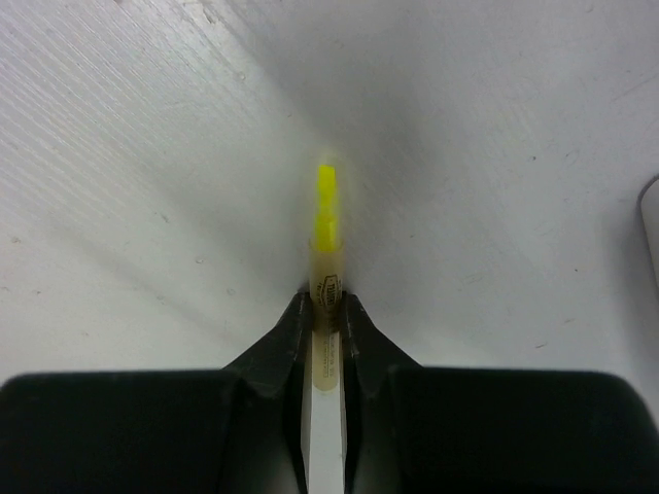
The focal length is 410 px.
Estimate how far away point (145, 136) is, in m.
0.108
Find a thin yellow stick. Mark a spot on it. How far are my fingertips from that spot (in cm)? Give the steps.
Where the fingertips would meet: at (326, 302), depth: about 14.9 cm
Thin yellow stick: at (326, 206), depth: about 11.8 cm
Ahead = object depth - fingertip depth = 11.8 - 14.9 = -3.1 cm
Right of the fingertips: about 0.0 cm
Down from the fingertips: about -3.2 cm
Distance = sqrt(ahead^2 + right^2 + down^2) = sqrt((-3.1)^2 + 0.0^2 + (-3.2)^2) = 4.5 cm
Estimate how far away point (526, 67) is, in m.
0.097
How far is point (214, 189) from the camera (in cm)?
11.9
